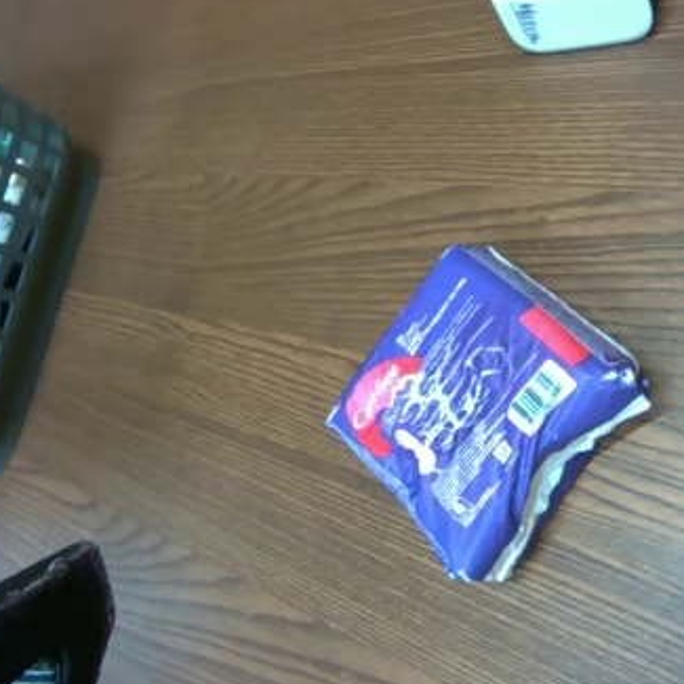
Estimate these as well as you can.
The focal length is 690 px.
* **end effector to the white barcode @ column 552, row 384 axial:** 0.201m.
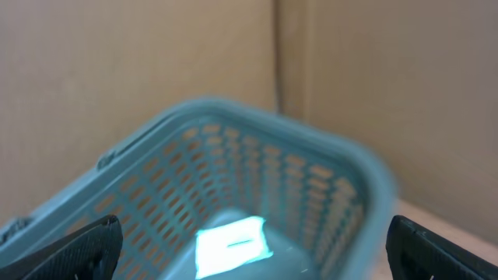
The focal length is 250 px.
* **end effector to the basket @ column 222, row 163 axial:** 0.286m.
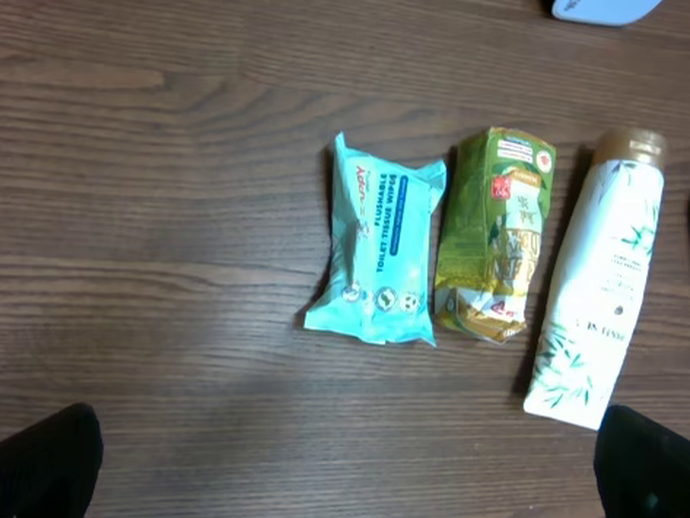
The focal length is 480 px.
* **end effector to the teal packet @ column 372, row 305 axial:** 0.173m.
